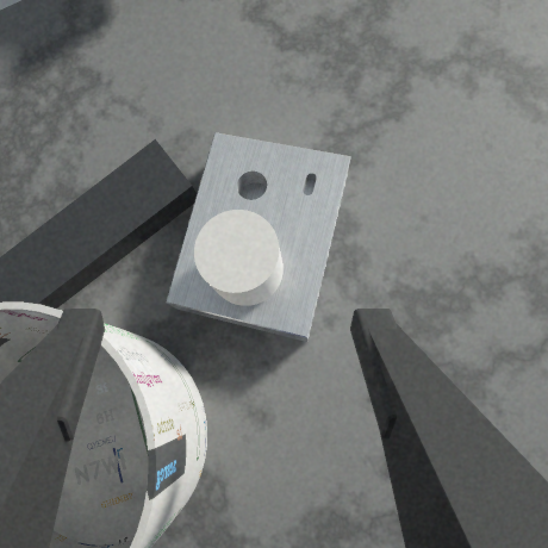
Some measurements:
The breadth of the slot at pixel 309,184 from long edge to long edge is 4 mm.
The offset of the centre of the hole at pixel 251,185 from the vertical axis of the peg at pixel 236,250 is 38 mm.
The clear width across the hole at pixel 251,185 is 13 mm.
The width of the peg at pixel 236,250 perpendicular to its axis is 31 mm.
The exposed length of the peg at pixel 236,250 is 30 mm.
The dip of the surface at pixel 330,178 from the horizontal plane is 0°.
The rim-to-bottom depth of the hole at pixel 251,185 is 13 mm.
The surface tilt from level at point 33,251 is 0°.
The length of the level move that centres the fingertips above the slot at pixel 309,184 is 71 mm.
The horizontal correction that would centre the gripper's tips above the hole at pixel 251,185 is 68 mm.
